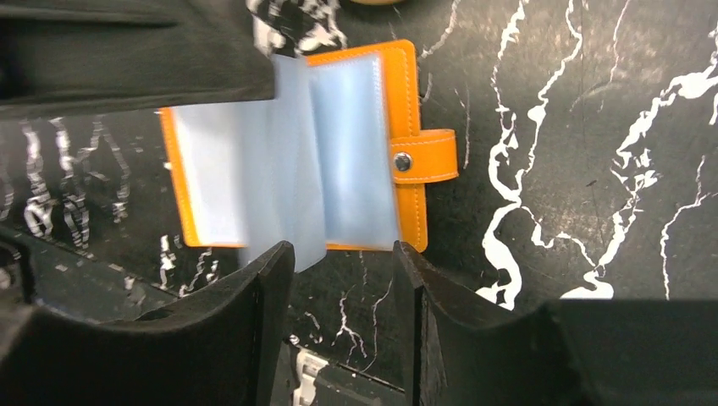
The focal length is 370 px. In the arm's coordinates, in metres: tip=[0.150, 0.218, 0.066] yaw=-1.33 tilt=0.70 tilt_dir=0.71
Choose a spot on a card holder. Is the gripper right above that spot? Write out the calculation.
Card holder: pixel (288, 173)
Going straight down, the gripper lands at: (372, 220)
Error right in the picture ≈ -0.045 m
Error up in the picture ≈ 0.022 m
Picture right, in the arm's axes = (cos(yaw), sin(yaw)) = (cos(-1.33), sin(-1.33)) = (0.238, -0.971)
Picture up, in the arm's axes = (-sin(yaw), cos(yaw)) = (0.971, 0.238)
Move = error right · picture right + error up · picture up = -0.045 · (0.238, -0.971) + 0.022 · (0.971, 0.238) = (0.011, 0.049) m
New position = tip + move = (0.150, 0.218) + (0.011, 0.049) = (0.161, 0.267) m
Distance to move = √(0.011² + 0.049²) = 0.050 m
Lined up (within 0.02 m)? 0.050 ≥ 0.02, so no
